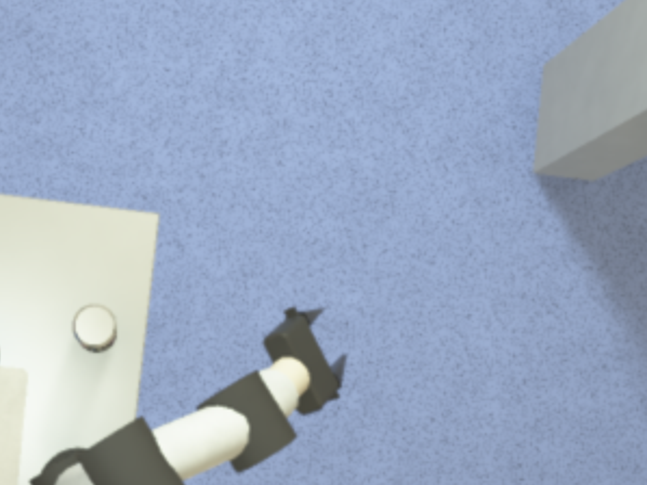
[INFO] more distant of the can at (96,328) / the point at (446,92): the point at (446,92)
[INFO] estimated 3D distance, the point at (83,321) to the point at (154,382): 3.2 ft
[INFO] the point at (304,369) depth estimate: 4.2 ft
